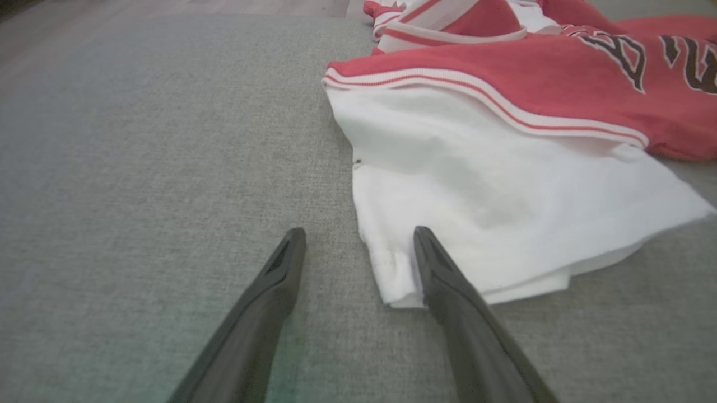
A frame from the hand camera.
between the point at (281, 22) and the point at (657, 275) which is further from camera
the point at (281, 22)
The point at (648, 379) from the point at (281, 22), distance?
0.316 metres
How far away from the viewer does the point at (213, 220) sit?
0.109 metres
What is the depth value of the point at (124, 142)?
0.136 metres
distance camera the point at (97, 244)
0.103 metres
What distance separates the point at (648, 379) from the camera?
0.082 metres
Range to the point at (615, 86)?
0.159 metres
